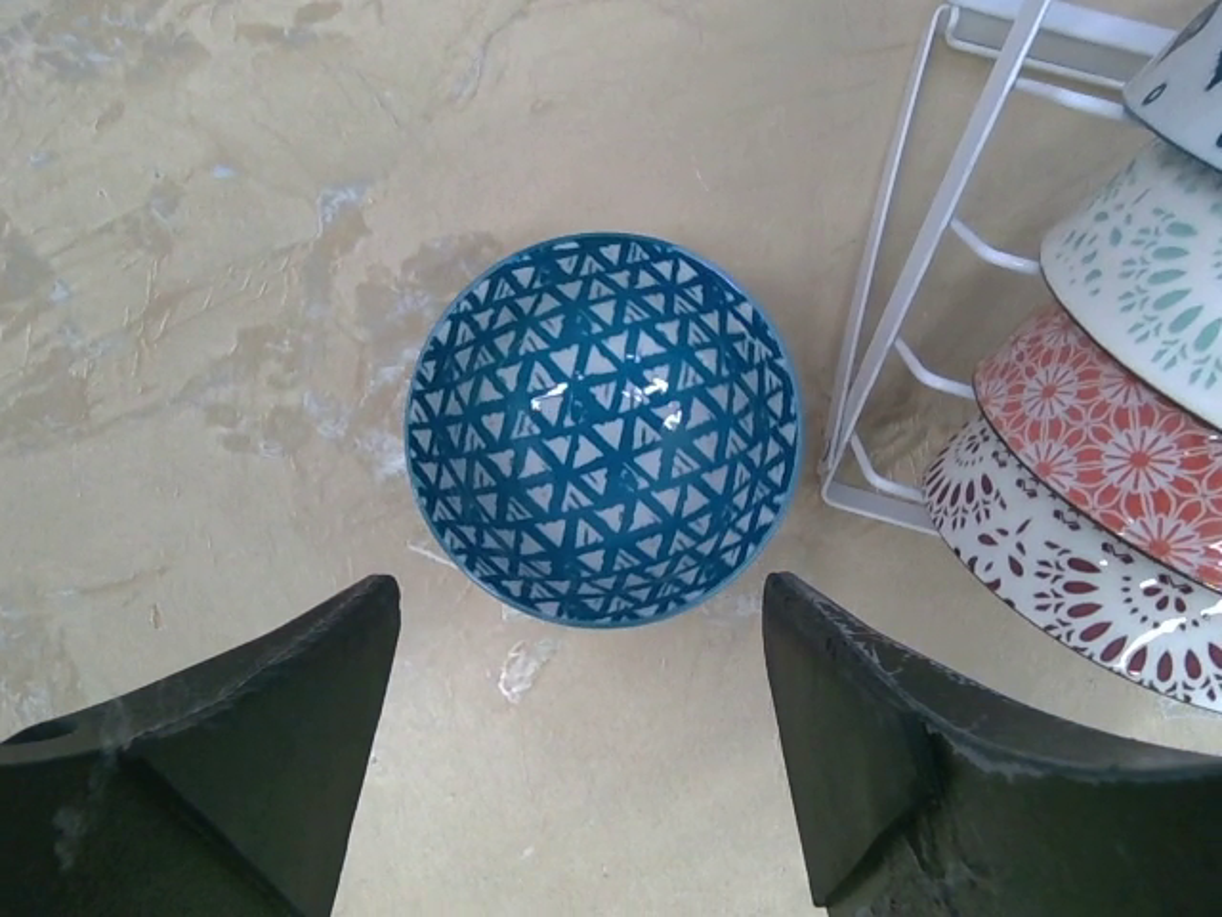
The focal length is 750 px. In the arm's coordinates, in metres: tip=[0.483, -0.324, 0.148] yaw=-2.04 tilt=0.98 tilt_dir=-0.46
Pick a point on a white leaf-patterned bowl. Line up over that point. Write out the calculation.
White leaf-patterned bowl: pixel (1127, 612)
Spot straight below the gripper: (591, 586)
Error right in the image ≈ 0.125 m
Error up in the image ≈ -0.005 m
Image right, in the arm's axes = (cos(yaw), sin(yaw)) = (cos(-2.04), sin(-2.04)) = (-0.452, -0.892)
Image up, in the arm's axes = (-sin(yaw), cos(yaw)) = (0.892, -0.452)
Move = error right × image right + error up × image up = 0.125 × (-0.452, -0.892) + (-0.005) × (0.892, -0.452) = (-0.061, -0.109) m
Goal = tip + move = (0.483, -0.324) + (-0.061, -0.109) = (0.422, -0.433) m
Length of the move = √((-0.061)² + (-0.109)²) = 0.125 m
Lined up before moving (within 0.02 m)? 0.125 ≥ 0.02, so no
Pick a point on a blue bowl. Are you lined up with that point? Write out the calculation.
Blue bowl: pixel (604, 405)
Spot straight below the gripper: (591, 586)
Error right in the image ≈ 0.002 m
Error up in the image ≈ 0.062 m
Image right, in the arm's axes = (cos(yaw), sin(yaw)) = (cos(-2.04), sin(-2.04)) = (-0.452, -0.892)
Image up, in the arm's axes = (-sin(yaw), cos(yaw)) = (0.892, -0.452)
Move = error right × image right + error up × image up = 0.002 × (-0.452, -0.892) + 0.062 × (0.892, -0.452) = (0.054, -0.030) m
Goal = tip + move = (0.483, -0.324) + (0.054, -0.030) = (0.537, -0.354) m
Length of the move = √(0.054² + (-0.030)²) = 0.062 m
Lined up (within 0.02 m)? 0.062 ≥ 0.02, so no
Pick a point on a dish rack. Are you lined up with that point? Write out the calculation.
Dish rack: pixel (1089, 42)
Spot straight below the gripper: (591, 586)
Error right in the image ≈ 0.184 m
Error up in the image ≈ 0.201 m
Image right, in the arm's axes = (cos(yaw), sin(yaw)) = (cos(-2.04), sin(-2.04)) = (-0.452, -0.892)
Image up, in the arm's axes = (-sin(yaw), cos(yaw)) = (0.892, -0.452)
Move = error right × image right + error up × image up = 0.184 × (-0.452, -0.892) + 0.201 × (0.892, -0.452) = (0.096, -0.255) m
Goal = tip + move = (0.483, -0.324) + (0.096, -0.255) = (0.579, -0.579) m
Length of the move = √(0.096² + (-0.255)²) = 0.272 m
Lined up (within 0.02 m)? 0.272 ≥ 0.02, so no
